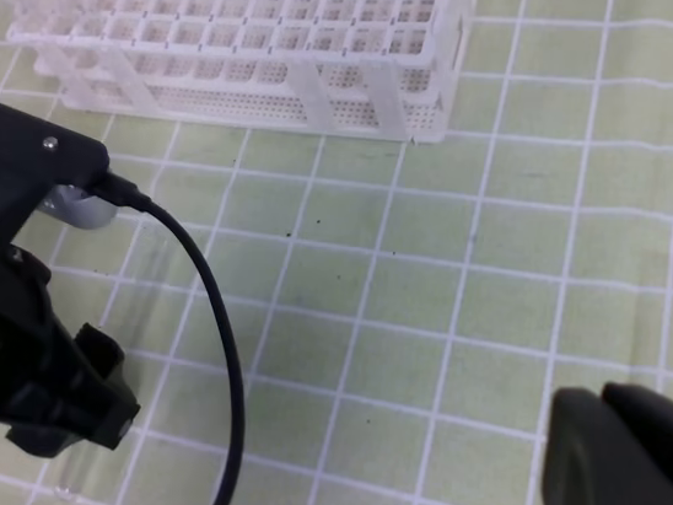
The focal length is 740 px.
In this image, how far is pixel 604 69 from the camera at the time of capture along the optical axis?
1.367 ft

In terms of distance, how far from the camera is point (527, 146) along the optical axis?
0.406 m

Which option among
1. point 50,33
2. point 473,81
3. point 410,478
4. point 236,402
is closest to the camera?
point 410,478

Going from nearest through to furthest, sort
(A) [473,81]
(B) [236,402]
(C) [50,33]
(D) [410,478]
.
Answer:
1. (D) [410,478]
2. (B) [236,402]
3. (C) [50,33]
4. (A) [473,81]

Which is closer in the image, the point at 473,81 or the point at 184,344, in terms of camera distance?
the point at 184,344

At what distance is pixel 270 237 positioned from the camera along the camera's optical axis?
41.4 cm

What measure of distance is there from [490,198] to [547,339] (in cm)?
8.2

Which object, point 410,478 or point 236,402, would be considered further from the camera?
point 236,402

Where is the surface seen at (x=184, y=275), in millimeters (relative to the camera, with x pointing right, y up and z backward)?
(-85, -13, -414)

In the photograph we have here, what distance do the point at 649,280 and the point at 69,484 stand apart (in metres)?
0.303

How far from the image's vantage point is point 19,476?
38.3 centimetres

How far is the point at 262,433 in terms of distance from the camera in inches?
14.45

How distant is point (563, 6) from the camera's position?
0.440m

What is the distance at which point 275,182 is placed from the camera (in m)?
0.429

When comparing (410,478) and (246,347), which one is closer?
(410,478)

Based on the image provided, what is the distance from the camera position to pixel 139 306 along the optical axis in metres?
0.412

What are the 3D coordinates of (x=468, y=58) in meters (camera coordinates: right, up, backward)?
(0.075, 0.111, -0.439)

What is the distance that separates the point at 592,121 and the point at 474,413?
16.9 centimetres

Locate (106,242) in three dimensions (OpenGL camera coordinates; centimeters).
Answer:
(-13.5, 0.6, -43.4)

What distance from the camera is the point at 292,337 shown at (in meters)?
0.386

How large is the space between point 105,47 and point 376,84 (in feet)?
0.475

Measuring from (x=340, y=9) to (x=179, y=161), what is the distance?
13.3 cm

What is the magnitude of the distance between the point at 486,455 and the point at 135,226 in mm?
235
